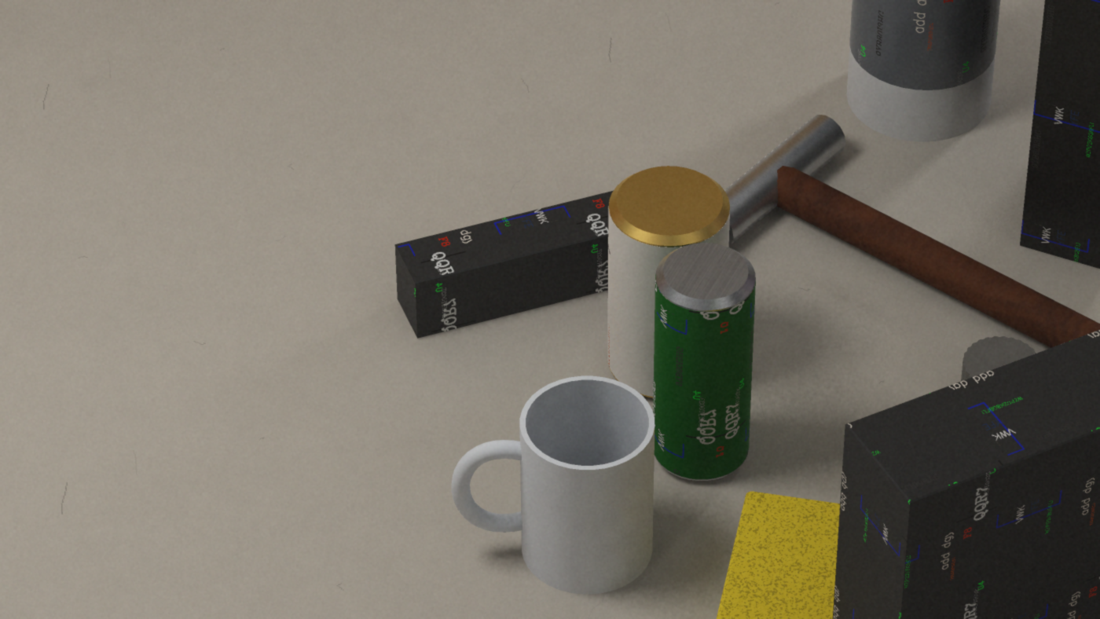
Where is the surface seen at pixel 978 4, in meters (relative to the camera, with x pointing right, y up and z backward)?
(0.252, 0.179, -2.252)

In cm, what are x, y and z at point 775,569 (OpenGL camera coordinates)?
(11.7, -13.6, -200.3)

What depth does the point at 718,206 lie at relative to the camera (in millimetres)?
2082

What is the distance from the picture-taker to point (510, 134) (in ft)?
7.604

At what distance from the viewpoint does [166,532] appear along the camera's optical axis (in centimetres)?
207.2

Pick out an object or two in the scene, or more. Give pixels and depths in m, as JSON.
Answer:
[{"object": "mug", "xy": [576, 485], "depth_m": 1.982}, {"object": "can", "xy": [703, 360], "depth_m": 2.032}]

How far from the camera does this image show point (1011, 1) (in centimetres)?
241.1

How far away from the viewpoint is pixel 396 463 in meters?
2.110

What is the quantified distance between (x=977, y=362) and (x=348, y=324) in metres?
0.359

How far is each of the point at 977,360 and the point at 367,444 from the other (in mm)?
341

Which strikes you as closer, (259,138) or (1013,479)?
(1013,479)

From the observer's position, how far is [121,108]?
233.8cm

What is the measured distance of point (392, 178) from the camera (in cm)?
228.8

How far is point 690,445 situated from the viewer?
2.075 metres

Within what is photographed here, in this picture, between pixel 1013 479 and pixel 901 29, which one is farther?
pixel 901 29

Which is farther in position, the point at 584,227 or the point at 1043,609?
the point at 584,227

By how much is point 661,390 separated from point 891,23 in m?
0.320

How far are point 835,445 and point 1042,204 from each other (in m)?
0.207
